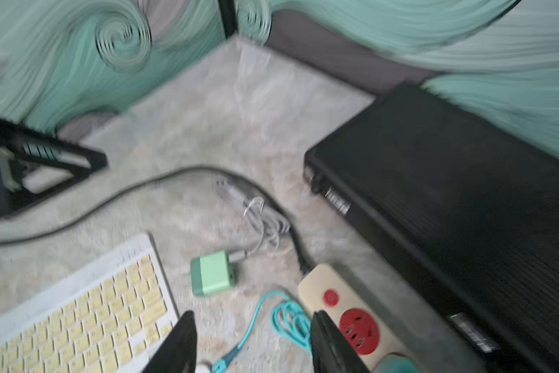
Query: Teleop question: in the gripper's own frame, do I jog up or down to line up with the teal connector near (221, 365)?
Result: For pointing at the teal connector near (221, 365), the required vertical shift in the gripper's own frame is down.
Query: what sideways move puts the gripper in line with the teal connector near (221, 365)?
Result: The TCP must translate sideways to align with the teal connector near (221, 365), by 3.1 cm left.
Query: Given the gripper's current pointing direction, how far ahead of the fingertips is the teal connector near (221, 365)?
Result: The fingertips would draw level with the teal connector near (221, 365) after a forward move of 8.7 cm.
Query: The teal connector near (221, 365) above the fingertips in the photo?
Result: No.
